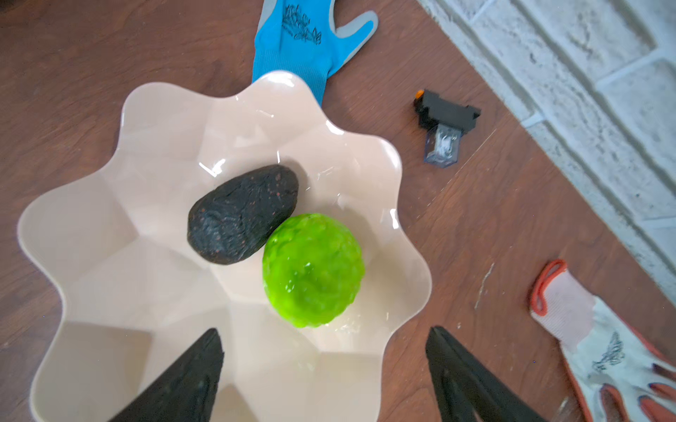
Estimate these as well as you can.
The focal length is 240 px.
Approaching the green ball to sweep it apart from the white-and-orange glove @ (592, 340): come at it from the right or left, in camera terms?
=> right
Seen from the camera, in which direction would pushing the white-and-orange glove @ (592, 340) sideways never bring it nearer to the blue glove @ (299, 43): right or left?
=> right
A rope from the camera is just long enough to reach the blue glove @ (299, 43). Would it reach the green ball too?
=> yes
